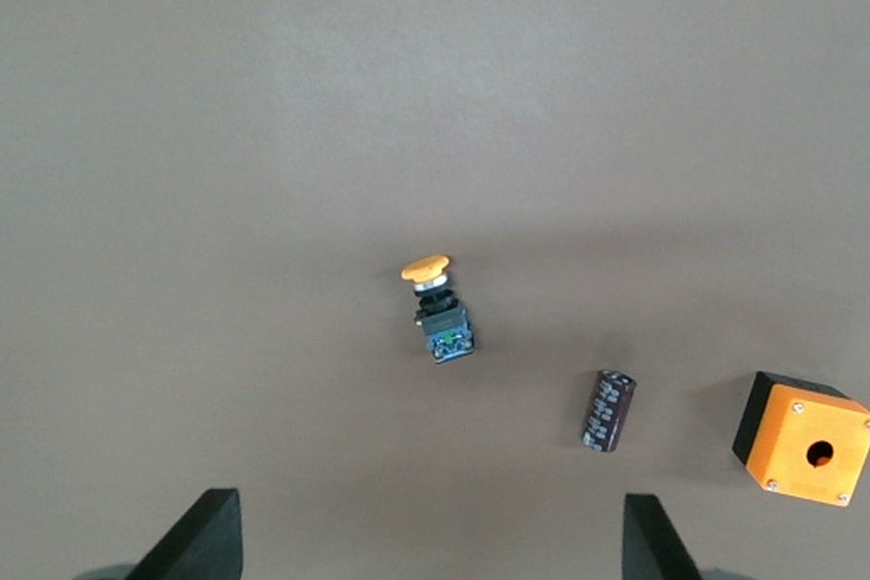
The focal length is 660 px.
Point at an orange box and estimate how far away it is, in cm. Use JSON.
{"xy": [806, 439], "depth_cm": 49.4}
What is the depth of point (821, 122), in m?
0.51
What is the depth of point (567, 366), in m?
0.55
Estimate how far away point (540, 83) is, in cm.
50.1
